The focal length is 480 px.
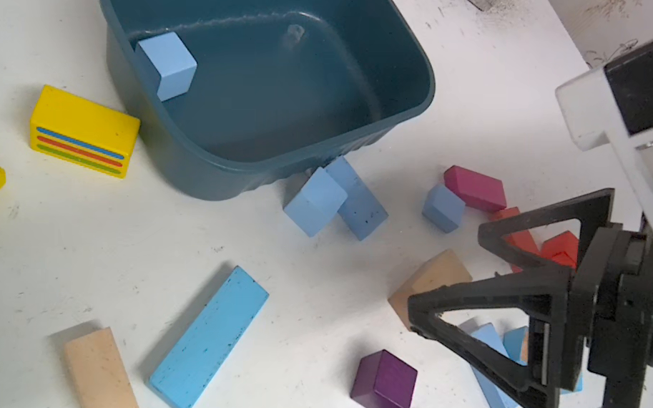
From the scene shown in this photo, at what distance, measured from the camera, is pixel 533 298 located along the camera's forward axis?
0.219 meters

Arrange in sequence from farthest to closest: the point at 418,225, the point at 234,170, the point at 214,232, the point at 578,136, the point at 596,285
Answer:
the point at 418,225 > the point at 214,232 > the point at 234,170 > the point at 578,136 > the point at 596,285

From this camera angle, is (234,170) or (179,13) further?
(179,13)

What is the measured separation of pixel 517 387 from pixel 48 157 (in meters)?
0.290

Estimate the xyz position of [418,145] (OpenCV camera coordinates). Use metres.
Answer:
(0.085, -0.050, 0.468)

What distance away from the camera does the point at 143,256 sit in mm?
293

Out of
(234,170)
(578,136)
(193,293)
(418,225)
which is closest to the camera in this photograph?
(578,136)

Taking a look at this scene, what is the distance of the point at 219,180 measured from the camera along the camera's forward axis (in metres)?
0.288

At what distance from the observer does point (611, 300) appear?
216 mm

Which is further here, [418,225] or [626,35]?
[626,35]

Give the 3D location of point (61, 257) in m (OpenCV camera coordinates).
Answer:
(-0.155, 0.030, 0.269)

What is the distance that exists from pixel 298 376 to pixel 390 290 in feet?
0.341

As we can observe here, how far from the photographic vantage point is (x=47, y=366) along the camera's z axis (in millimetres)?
242

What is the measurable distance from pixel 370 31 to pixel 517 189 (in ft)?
0.716

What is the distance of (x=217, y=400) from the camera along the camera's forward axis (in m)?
0.279

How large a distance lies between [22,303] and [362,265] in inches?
9.06

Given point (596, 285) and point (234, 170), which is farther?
point (234, 170)

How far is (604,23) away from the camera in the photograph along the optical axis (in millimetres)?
785

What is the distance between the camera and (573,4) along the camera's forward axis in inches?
32.01

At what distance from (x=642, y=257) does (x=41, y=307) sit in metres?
0.300

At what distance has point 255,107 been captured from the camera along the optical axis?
385mm

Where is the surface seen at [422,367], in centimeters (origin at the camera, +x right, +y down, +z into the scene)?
(7.1, 11.7, 36.3)

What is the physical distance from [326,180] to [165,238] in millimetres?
120
